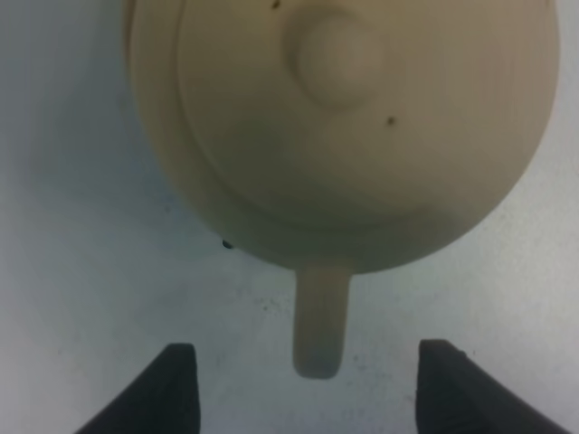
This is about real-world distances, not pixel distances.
Measured point to point, point (526, 289) and point (507, 228) are 2.6 centimeters apart.
The depth of point (563, 14) is 18.0 centimeters.
The straight-line distance between point (517, 319) and point (473, 296) is 2.0 centimeters.
The distance from the camera to point (517, 319) comes out to 20.9 centimeters.
